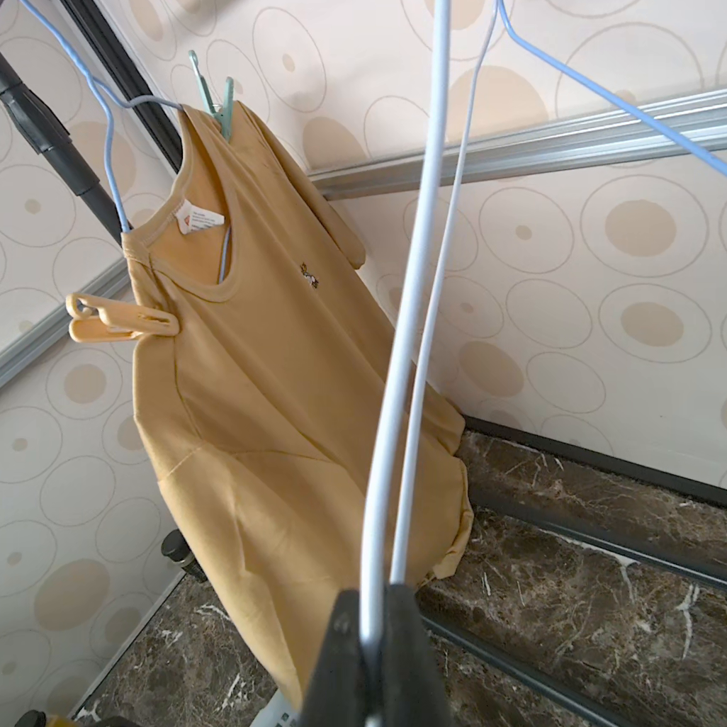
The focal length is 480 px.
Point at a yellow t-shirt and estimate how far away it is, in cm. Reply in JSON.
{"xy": [274, 431], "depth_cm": 33.4}
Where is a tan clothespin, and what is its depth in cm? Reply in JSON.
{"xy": [104, 319], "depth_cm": 24.9}
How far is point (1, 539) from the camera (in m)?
0.680
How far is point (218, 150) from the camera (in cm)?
44.0
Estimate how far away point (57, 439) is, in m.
0.715
